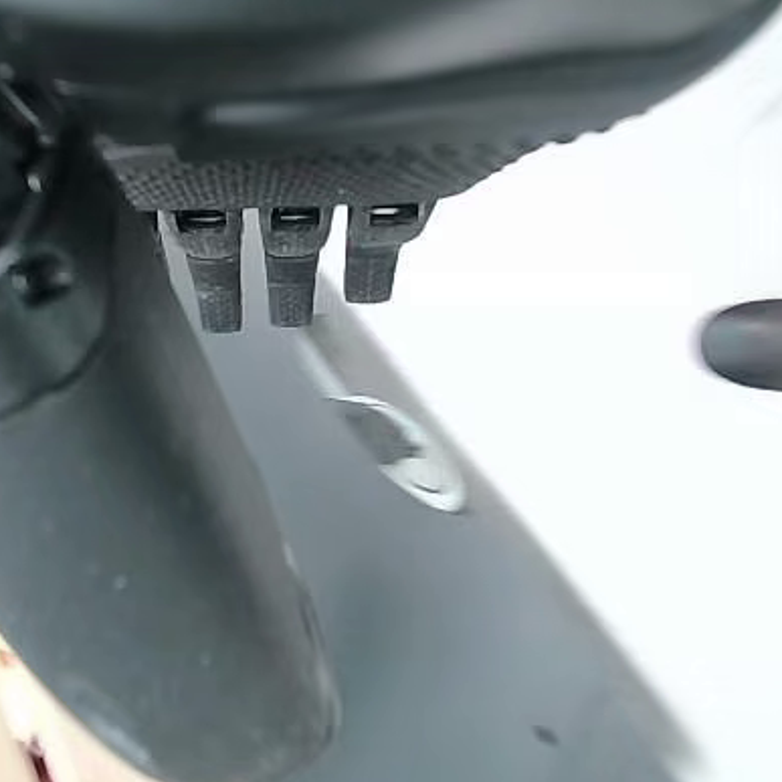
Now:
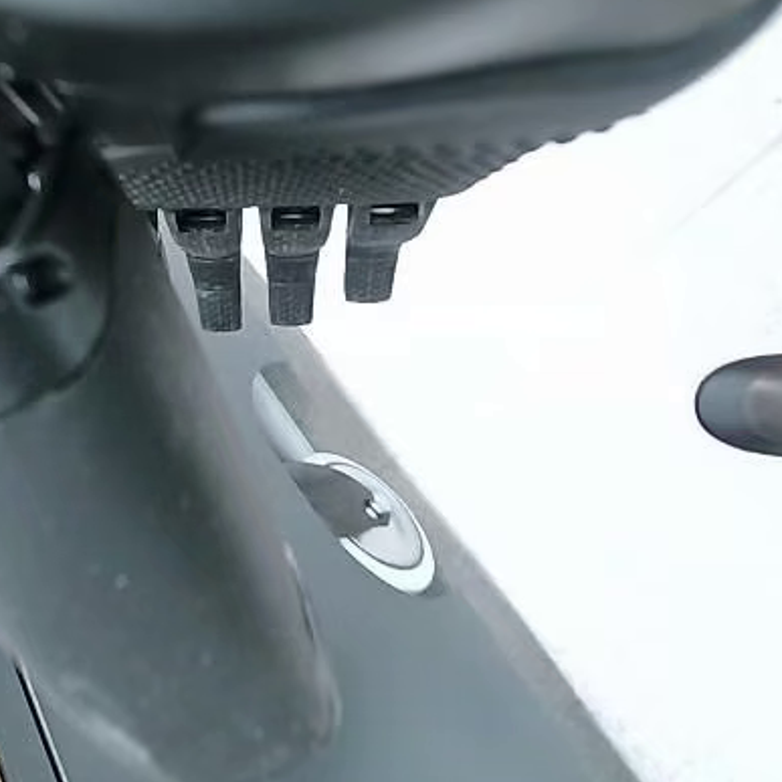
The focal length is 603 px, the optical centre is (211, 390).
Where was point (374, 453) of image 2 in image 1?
[406, 399]
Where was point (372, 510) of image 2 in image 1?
[407, 443]
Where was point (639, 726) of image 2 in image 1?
[644, 626]
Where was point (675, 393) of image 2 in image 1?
[681, 337]
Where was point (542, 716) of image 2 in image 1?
[559, 621]
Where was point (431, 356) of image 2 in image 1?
[463, 311]
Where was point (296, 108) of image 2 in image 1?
on the gripper
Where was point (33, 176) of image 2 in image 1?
on the gripper
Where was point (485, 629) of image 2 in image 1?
[510, 549]
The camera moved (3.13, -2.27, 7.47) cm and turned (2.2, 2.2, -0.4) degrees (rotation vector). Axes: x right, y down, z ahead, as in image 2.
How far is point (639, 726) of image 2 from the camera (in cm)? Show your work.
Same point in image 1: (644, 626)
Lens distortion: small
With the camera's turn undone = (644, 626) rotated by (-2.2, -2.2, 0.4) degrees = (615, 649)
Parallax in y = 649 - 726 = -77 px
Pixels from centre = 649 - 390 = 259 px
Depth = (focal length * move down - pixels from centre * move ahead) / parallax = (603 * (-2.27) - 259 * 7.47) / (-77) = (-1368.81 - 1934.73) / (-77) = -3303.54 / (-77) = 42.9 cm
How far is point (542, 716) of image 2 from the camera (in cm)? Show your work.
Same point in image 1: (559, 621)
Lens distortion: small
With the camera's turn undone = (559, 621) rotated by (-2.2, -2.2, 0.4) degrees = (532, 645)
Parallax in y = 645 - 716 = -71 px
Pixels from centre = 645 - 390 = 255 px
Depth = (focal length * move down - pixels from centre * move ahead) / parallax = (603 * (-2.27) - 255 * 7.47) / (-71) = (-1368.81 - 1904.85) / (-71) = -3273.66 / (-71) = 46.1 cm
